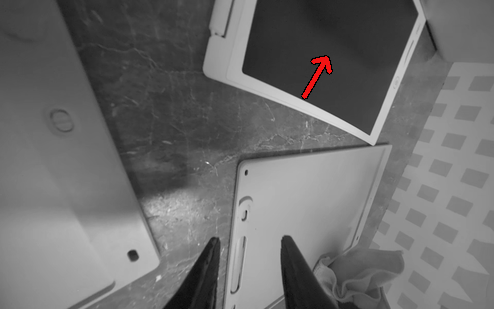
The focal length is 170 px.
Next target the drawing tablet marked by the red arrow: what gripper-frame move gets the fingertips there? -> 63 millimetres right, 87 millimetres up, 95 millimetres forward.
